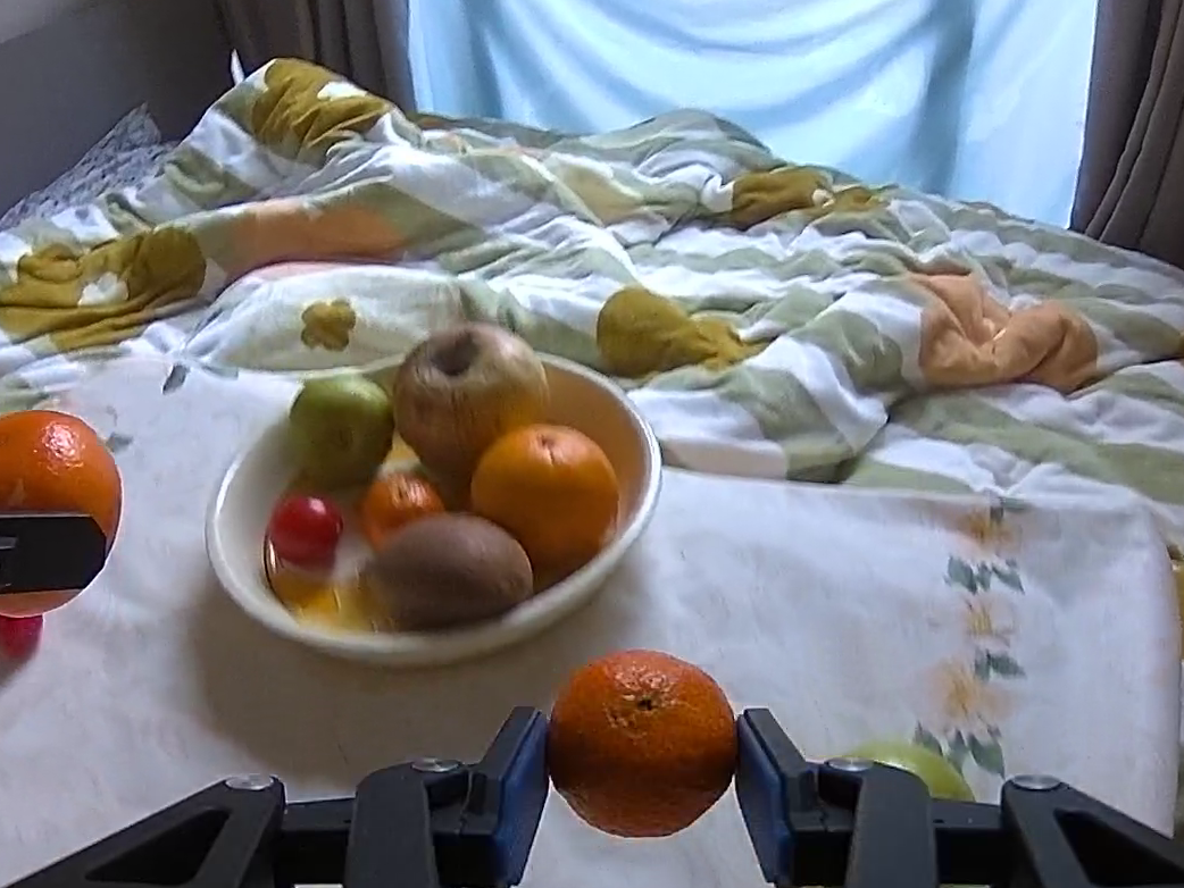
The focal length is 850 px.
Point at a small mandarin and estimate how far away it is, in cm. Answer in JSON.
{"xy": [642, 744], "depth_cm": 12.7}
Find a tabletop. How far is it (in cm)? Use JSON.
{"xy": [148, 727], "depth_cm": 29.1}
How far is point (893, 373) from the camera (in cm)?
75.6
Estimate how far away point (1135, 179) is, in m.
1.058
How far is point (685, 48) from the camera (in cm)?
136.9
